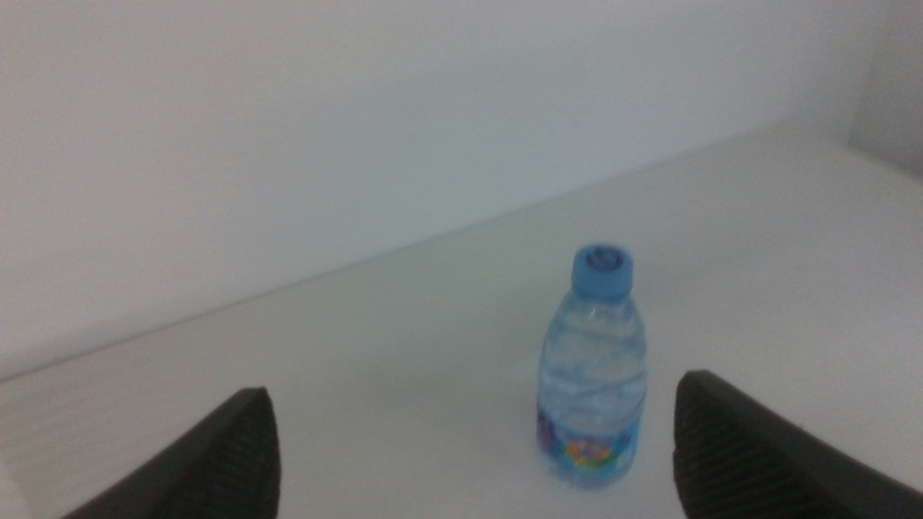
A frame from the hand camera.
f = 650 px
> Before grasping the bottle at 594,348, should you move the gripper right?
yes
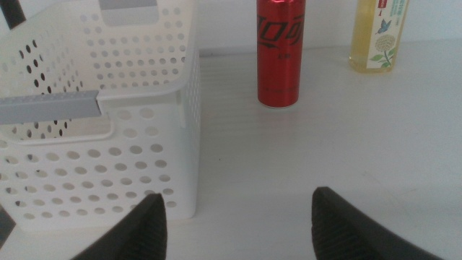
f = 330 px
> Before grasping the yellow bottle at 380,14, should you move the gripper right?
yes
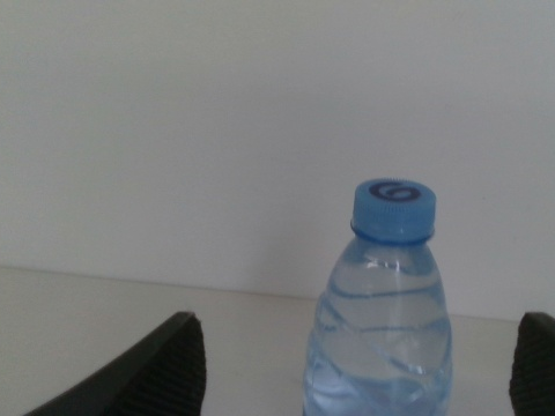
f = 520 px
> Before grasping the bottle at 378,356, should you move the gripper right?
yes
